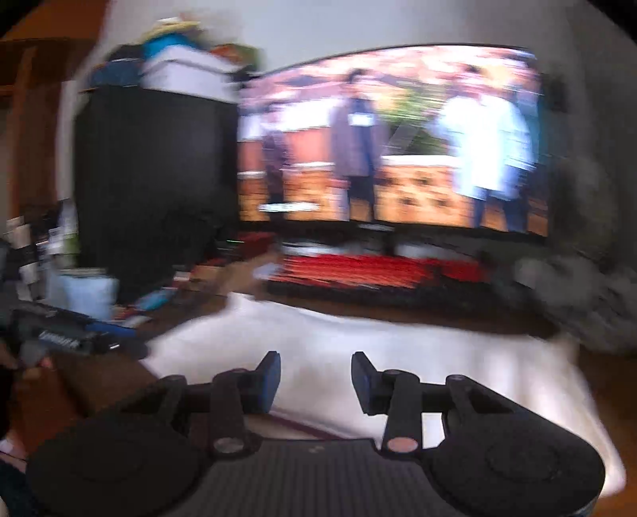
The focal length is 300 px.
How far is point (x=206, y=288) from where the picture was taken? A rough figure will do. Write numbers in words.
eighteen inches
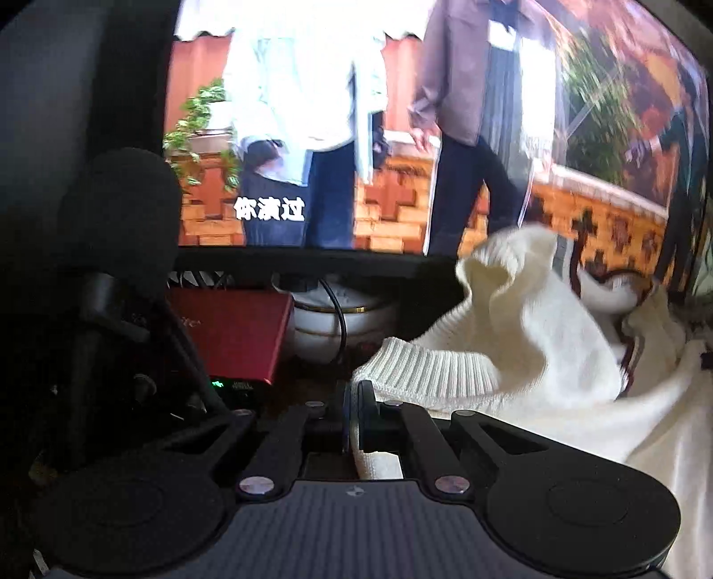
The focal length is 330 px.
How far is point (x=610, y=236) from where the picture was taken? A rough figure will do. Write numbers in words.
ten inches
